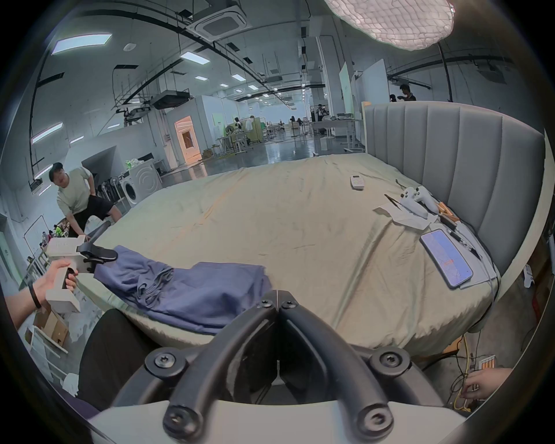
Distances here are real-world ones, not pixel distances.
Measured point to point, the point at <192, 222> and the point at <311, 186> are 0.509 m apart.
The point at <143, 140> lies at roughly 5.015 m from the camera.
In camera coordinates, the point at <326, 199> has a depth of 0.556 m.
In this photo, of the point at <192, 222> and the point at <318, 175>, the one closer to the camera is the point at <192, 222>.
